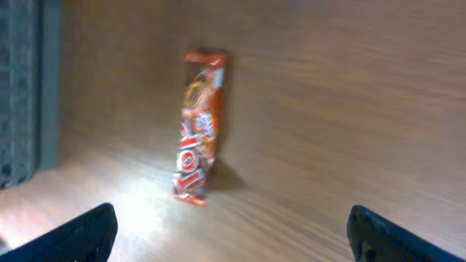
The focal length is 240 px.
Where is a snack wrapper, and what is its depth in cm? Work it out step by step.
Location: (196, 156)
Endpoints: (191, 203), (206, 54)
Size in pixels = √((206 − 191)² + (203 − 54)²) = 150 px
True size ≈ 16.5 cm
Distance from the camera = focal length × true size ÷ size in pixels = 240 × 16.5 ÷ 150 = 26.4 cm
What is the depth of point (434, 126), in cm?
18.0
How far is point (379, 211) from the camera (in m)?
0.202
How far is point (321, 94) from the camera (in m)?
0.216
